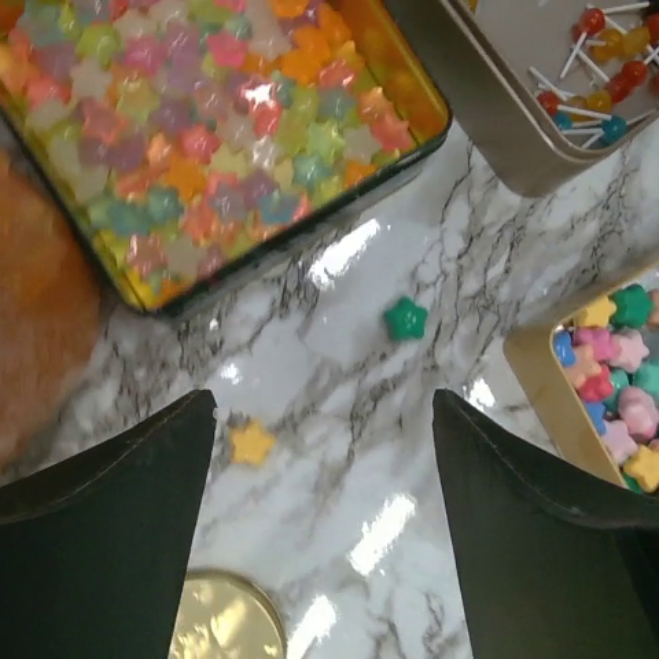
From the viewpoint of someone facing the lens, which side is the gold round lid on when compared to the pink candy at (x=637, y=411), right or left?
right
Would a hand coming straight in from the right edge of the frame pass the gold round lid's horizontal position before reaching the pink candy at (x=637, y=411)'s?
no
